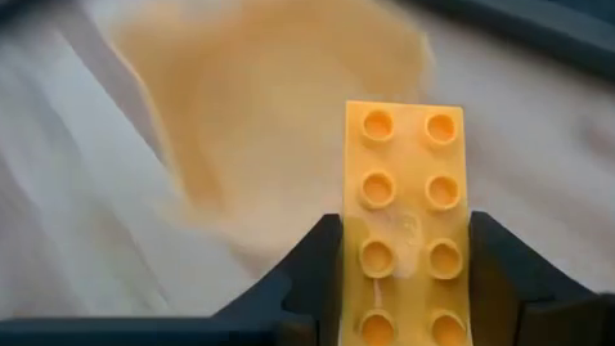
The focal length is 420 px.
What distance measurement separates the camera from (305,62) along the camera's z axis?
33.2 cm

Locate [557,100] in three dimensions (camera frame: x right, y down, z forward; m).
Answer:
(0.157, -0.045, 0.244)

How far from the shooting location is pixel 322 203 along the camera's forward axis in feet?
0.83

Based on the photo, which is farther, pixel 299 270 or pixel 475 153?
pixel 475 153

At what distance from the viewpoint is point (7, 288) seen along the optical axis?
11.92 inches

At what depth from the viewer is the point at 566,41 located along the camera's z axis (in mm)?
252

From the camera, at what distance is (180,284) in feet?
0.85

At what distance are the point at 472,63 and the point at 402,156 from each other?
21.9cm

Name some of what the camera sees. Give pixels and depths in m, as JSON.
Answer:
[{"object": "yellow block", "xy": [405, 232], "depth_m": 0.094}]

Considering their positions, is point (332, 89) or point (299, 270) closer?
point (299, 270)

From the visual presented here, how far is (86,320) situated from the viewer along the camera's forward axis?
37 millimetres

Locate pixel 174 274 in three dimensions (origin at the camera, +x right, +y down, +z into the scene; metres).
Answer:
(-0.081, 0.062, 0.264)

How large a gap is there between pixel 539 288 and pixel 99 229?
0.30 meters

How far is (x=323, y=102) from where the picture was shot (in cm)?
30.2

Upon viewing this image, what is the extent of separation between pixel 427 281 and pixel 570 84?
0.745 feet

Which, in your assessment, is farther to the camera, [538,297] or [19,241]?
[19,241]

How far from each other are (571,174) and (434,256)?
17.3cm

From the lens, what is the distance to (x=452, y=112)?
10.0 cm
